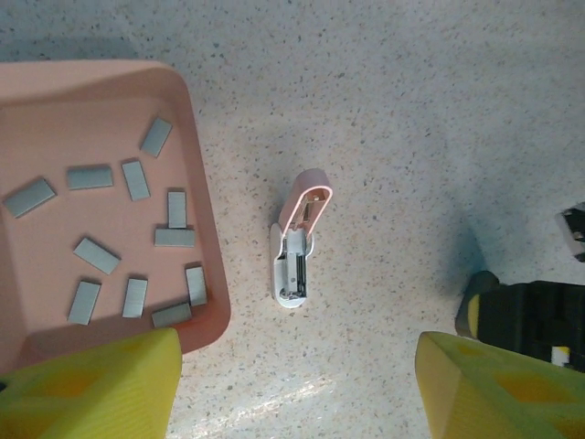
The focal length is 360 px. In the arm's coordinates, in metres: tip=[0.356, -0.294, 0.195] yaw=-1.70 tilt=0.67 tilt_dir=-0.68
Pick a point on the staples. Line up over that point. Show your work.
Staples: pixel (96, 255)
Where the gripper would land: (205, 284)
Error right in the picture ≈ -0.070 m
Error up in the picture ≈ 0.021 m
Picture right, in the arm's axes = (cos(yaw), sin(yaw)) = (cos(-1.70), sin(-1.70)) = (-0.129, -0.992)
Picture up, in the arm's axes = (-sin(yaw), cos(yaw)) = (0.992, -0.129)
Move = error right * picture right + error up * picture up = -0.070 * (-0.129, -0.992) + 0.021 * (0.992, -0.129) = (0.030, 0.067) m
New position = tip + move = (0.356, -0.294) + (0.030, 0.067) = (0.386, -0.227) m
Distance to move = sqrt(0.030^2 + 0.067^2) = 0.073 m
Already lined up (within 0.02 m)? 0.073 >= 0.02, so no
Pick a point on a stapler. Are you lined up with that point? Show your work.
Stapler: pixel (292, 265)
Where the gripper would land: (205, 284)
Error right in the picture ≈ 0.063 m
Error up in the picture ≈ 0.013 m
Picture right, in the arm's axes = (cos(yaw), sin(yaw)) = (cos(-1.70), sin(-1.70)) = (-0.129, -0.992)
Picture up, in the arm's axes = (-sin(yaw), cos(yaw)) = (0.992, -0.129)
Move = error right * picture right + error up * picture up = 0.063 * (-0.129, -0.992) + 0.013 * (0.992, -0.129) = (0.005, -0.064) m
New position = tip + move = (0.356, -0.294) + (0.005, -0.064) = (0.361, -0.358) m
Distance to move = sqrt(0.005^2 + (-0.064)^2) = 0.064 m
Lined up (within 0.02 m)? 0.064 >= 0.02, so no
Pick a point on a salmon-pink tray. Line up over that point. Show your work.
Salmon-pink tray: pixel (73, 100)
Where the gripper would land: (205, 284)
Error right in the picture ≈ -0.089 m
Error up in the picture ≈ 0.124 m
Picture right, in the arm's axes = (cos(yaw), sin(yaw)) = (cos(-1.70), sin(-1.70)) = (-0.129, -0.992)
Picture up, in the arm's axes = (-sin(yaw), cos(yaw)) = (0.992, -0.129)
Move = error right * picture right + error up * picture up = -0.089 * (-0.129, -0.992) + 0.124 * (0.992, -0.129) = (0.134, 0.072) m
New position = tip + move = (0.356, -0.294) + (0.134, 0.072) = (0.490, -0.222) m
Distance to move = sqrt(0.134^2 + 0.072^2) = 0.152 m
Already lined up (within 0.02 m)? 0.152 >= 0.02, so no
